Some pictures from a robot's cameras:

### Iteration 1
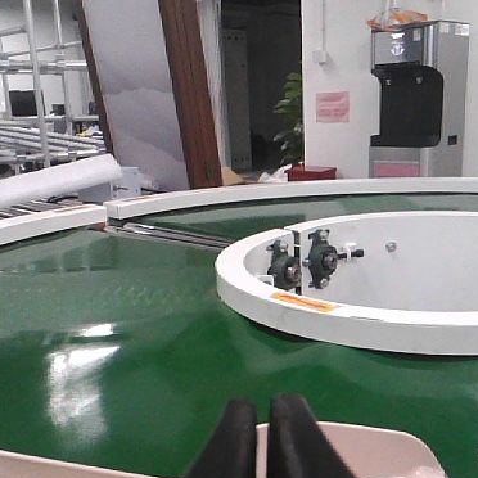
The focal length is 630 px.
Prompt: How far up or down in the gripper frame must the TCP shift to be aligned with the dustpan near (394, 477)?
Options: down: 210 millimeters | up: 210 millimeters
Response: down: 210 millimeters

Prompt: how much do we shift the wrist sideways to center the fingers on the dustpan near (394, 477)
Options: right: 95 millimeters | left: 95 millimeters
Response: right: 95 millimeters


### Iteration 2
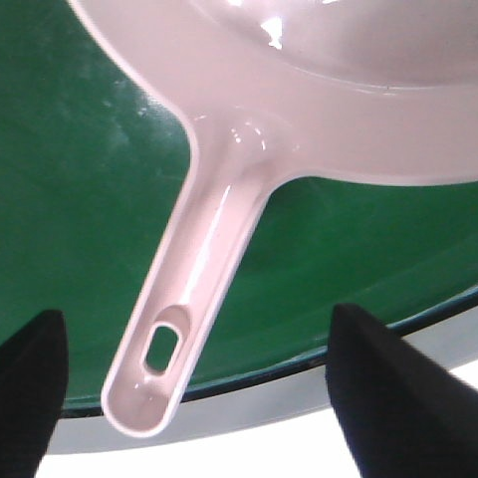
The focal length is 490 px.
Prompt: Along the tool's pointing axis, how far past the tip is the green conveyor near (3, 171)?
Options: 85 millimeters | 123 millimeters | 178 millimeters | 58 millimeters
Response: 178 millimeters

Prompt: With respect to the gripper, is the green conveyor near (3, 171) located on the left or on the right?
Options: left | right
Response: left

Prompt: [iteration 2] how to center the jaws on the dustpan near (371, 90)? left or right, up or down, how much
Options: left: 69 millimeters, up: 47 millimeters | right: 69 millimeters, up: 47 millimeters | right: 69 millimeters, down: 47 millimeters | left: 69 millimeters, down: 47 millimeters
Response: right: 69 millimeters, up: 47 millimeters

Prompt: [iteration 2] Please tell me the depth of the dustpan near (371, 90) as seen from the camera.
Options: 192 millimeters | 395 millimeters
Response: 192 millimeters

